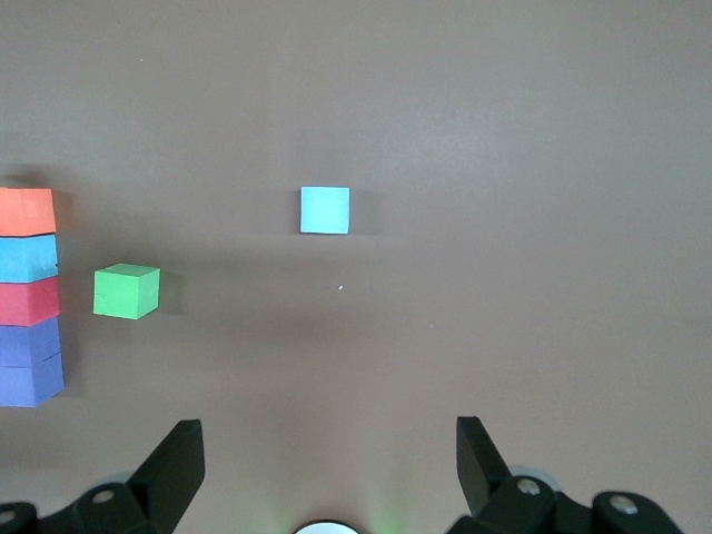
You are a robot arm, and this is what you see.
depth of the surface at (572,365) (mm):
646
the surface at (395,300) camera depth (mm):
632
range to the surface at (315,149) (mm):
594
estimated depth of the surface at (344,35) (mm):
567
